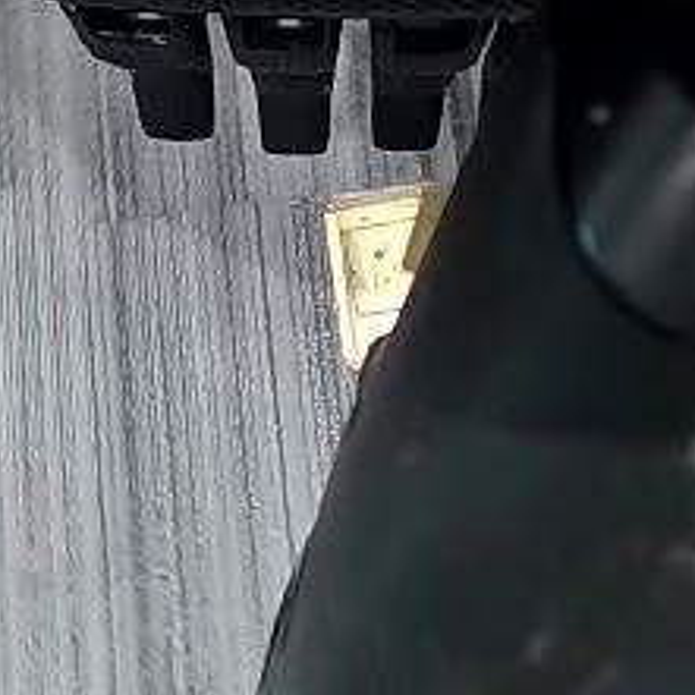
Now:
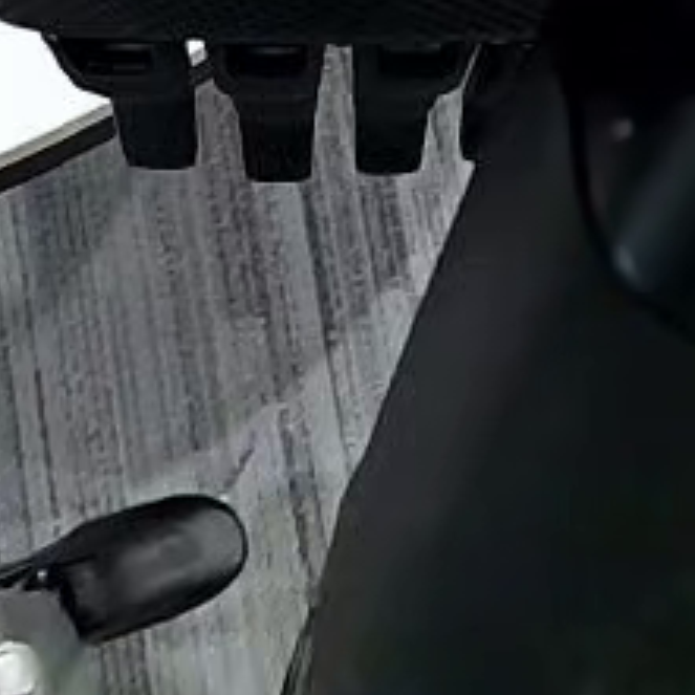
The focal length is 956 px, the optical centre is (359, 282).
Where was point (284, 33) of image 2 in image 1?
on the gripper
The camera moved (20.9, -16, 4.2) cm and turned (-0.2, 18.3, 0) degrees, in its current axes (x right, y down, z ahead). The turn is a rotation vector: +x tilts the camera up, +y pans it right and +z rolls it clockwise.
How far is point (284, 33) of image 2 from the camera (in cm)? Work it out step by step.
Match in image 1: it moves with the camera, so can't triangulate
Estimated depth ≈ 8.6 cm
